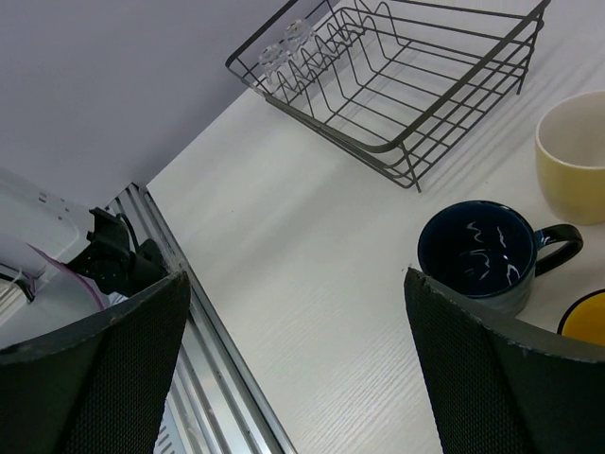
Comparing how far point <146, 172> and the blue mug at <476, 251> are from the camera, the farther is point <146, 172>.
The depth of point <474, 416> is 91 mm.
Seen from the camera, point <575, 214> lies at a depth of 327 mm.
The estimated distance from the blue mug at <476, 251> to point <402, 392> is 152 mm.
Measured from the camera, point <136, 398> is 101 mm away.
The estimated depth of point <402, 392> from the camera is 345 mm.
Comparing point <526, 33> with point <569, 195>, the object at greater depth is point <526, 33>.
